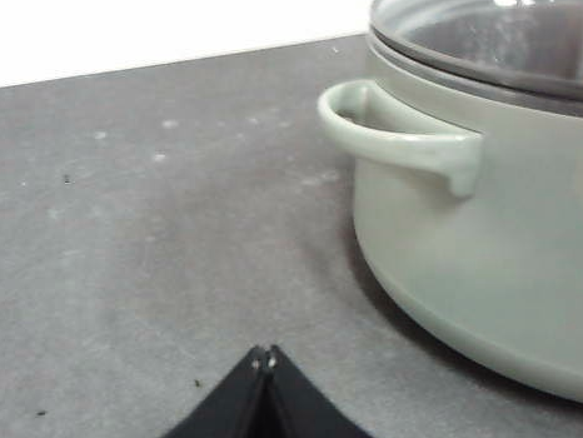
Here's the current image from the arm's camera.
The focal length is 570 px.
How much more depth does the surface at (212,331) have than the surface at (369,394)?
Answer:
4.0 centimeters
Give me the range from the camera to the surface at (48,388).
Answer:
26.6 centimeters
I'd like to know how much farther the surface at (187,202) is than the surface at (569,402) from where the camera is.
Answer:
16.5 centimeters
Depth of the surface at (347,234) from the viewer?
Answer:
36.8 centimeters
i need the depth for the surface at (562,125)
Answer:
17.9 centimeters
